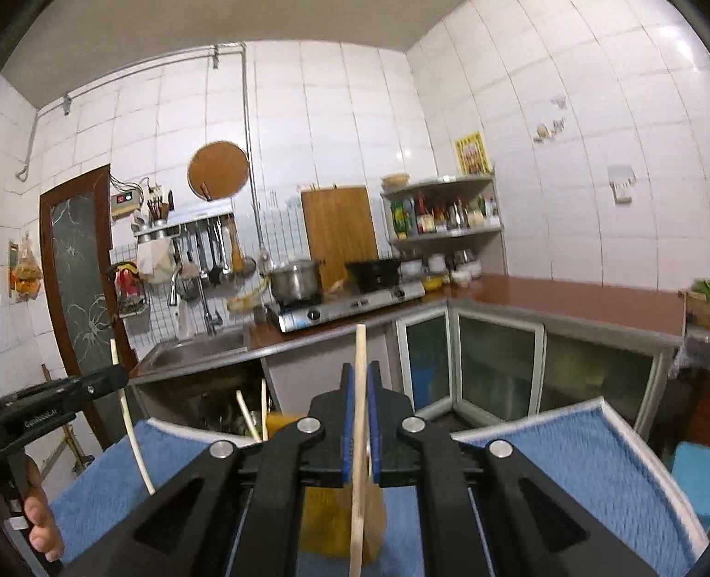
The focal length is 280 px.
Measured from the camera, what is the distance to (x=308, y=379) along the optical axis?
3.805 feet

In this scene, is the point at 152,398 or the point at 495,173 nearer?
the point at 152,398

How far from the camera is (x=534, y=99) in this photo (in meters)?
1.063

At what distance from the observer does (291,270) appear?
1.234 m

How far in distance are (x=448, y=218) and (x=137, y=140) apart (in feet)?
6.566

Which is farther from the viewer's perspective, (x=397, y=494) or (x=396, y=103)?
(x=396, y=103)

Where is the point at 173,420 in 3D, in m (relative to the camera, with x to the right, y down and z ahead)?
(-0.860, 0.616, 1.030)

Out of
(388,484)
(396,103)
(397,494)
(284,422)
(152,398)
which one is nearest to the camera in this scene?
(388,484)

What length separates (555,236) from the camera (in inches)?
48.34

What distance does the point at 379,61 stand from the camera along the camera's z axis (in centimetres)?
172.8

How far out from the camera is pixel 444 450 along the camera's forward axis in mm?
64

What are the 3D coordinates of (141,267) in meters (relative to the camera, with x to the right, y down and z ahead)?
(-1.068, -0.113, 1.123)

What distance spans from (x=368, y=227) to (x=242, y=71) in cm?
140.6

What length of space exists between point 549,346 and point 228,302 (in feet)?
4.987

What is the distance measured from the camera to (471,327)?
1.255 meters

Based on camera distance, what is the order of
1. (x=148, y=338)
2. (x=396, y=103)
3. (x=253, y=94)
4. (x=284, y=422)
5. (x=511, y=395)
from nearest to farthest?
(x=284, y=422), (x=511, y=395), (x=148, y=338), (x=253, y=94), (x=396, y=103)

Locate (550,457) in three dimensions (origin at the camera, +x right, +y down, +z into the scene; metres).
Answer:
(0.292, 0.250, 0.292)

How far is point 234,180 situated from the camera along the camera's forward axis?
4.653ft

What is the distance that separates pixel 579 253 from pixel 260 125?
1.937m

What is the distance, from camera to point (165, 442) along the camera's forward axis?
1.481 feet

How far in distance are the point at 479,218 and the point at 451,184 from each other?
0.276 m

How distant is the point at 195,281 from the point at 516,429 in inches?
59.86

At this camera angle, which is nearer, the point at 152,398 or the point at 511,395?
the point at 152,398
